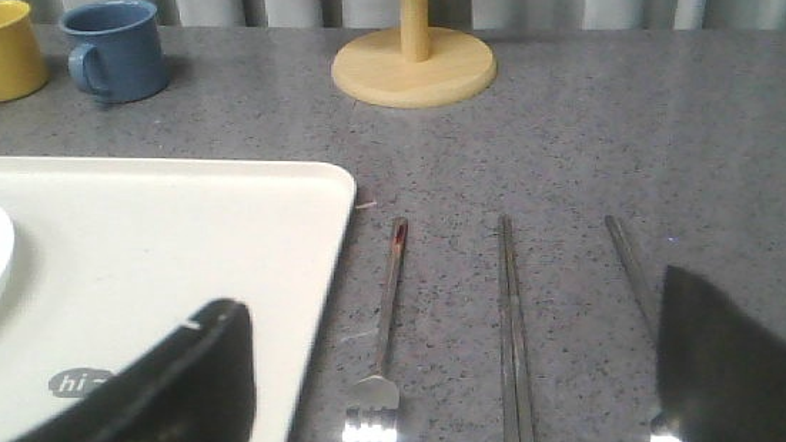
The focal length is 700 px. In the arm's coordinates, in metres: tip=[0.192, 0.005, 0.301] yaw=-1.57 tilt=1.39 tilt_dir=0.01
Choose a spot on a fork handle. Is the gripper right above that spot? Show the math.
Fork handle: pixel (398, 238)
Spot straight below the gripper: below the picture
Error right in the picture ≈ -0.048 m
Error up in the picture ≈ 0.264 m
Picture right, in the arm's axes = (cos(yaw), sin(yaw)) = (cos(-1.57), sin(-1.57)) = (0.001, -1.000)
Picture up, in the arm's axes = (-sin(yaw), cos(yaw)) = (1.000, 0.001)
Move = error right × picture right + error up × picture up = -0.048 × (0.001, -1.000) + 0.264 × (1.000, 0.001) = (0.264, 0.048) m
Target = tip + move = (0.192, 0.005) + (0.264, 0.048) = (0.456, 0.053) m
Length of the move = √(0.264² + 0.048²) = 0.268 m
Lined up (within 0.02 m)? 0.268 ≥ 0.02, so no
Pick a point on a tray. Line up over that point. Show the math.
Tray: pixel (129, 243)
Spot straight below the gripper: below the picture
Error right in the picture ≈ -0.214 m
Error up in the picture ≈ 0.262 m
Picture right, in the arm's axes = (cos(yaw), sin(yaw)) = (cos(-1.57), sin(-1.57)) = (0.001, -1.000)
Picture up, in the arm's axes = (-sin(yaw), cos(yaw)) = (1.000, 0.001)
Move = error right × picture right + error up × picture up = -0.214 × (0.001, -1.000) + 0.262 × (1.000, 0.001) = (0.262, 0.214) m
Target = tip + move = (0.192, 0.005) + (0.262, 0.214) = (0.454, 0.219) m
Length of the move = √(0.262² + 0.214²) = 0.338 m
Lined up to begin with (within 0.02 m)? 0.338 ≥ 0.02, so no
